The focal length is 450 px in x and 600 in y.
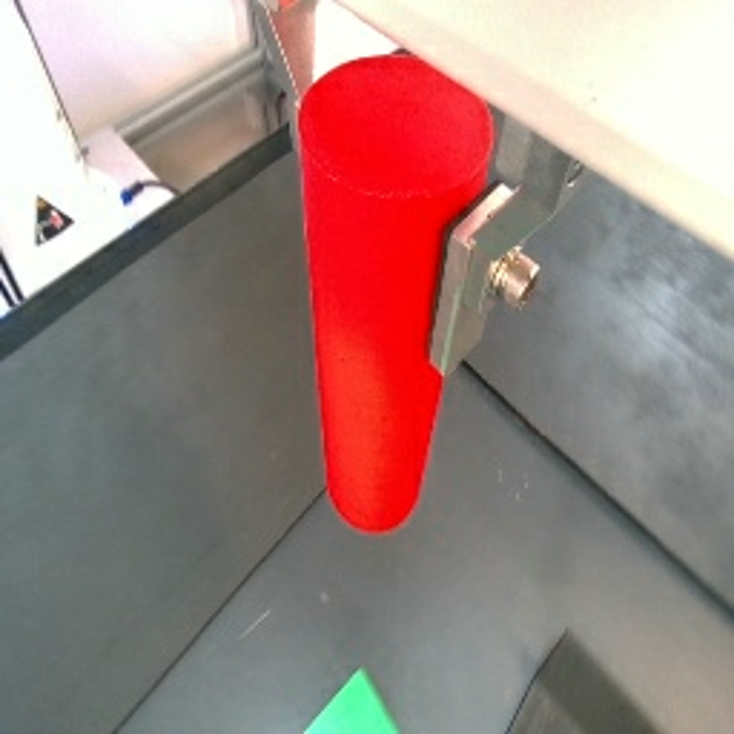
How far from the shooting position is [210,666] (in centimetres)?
35.3

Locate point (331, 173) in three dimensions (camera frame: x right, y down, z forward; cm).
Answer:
(-0.7, -3.9, 11.8)

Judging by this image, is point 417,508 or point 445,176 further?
point 417,508

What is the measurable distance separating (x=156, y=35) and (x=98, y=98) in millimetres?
115

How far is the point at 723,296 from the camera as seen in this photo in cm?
37.3

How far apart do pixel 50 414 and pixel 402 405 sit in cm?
26.0

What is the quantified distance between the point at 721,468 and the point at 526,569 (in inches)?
6.67

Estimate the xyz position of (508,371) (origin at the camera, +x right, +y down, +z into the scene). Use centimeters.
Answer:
(15.2, 0.1, 45.4)

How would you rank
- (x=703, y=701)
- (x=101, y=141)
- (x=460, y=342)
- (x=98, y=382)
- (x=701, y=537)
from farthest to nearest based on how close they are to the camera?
1. (x=101, y=141)
2. (x=701, y=537)
3. (x=703, y=701)
4. (x=98, y=382)
5. (x=460, y=342)

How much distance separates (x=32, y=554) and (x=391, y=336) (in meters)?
0.290

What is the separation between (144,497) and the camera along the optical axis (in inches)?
13.07

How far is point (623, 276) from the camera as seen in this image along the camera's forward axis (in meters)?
0.406

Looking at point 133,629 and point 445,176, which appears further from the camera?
point 133,629

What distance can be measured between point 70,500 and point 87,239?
221 millimetres

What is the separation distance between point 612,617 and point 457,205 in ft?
1.186

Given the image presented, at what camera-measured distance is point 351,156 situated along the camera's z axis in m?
0.121

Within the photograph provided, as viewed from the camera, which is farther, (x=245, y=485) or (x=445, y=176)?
(x=245, y=485)

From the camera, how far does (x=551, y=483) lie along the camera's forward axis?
42.5 centimetres

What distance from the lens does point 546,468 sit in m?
0.431

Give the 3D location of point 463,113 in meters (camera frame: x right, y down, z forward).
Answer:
(0.030, -0.056, 0.129)

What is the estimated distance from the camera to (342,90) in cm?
13.1

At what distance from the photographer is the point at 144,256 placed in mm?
327

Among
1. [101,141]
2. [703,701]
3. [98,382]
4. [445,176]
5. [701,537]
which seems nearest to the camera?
[445,176]
